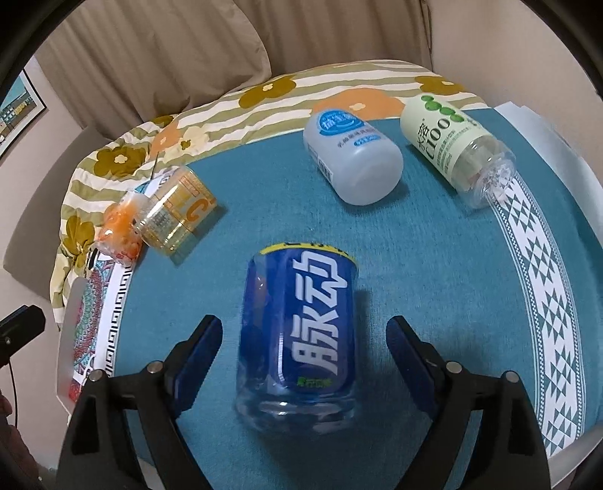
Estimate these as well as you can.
Of the spot at pixel (153, 145) and the spot at pixel (380, 147), which one is farther from the camera?
The spot at pixel (153, 145).
Of the teal cloth near (433, 264) and the spot at pixel (158, 324), which one is farther from the camera?
The spot at pixel (158, 324).
Of the blue cup near (300, 336) and the spot at pixel (436, 131), which one is farther from the camera?
The spot at pixel (436, 131).
Of the spot at pixel (343, 363) and the spot at pixel (372, 291), which one is farther from the camera?
The spot at pixel (372, 291).
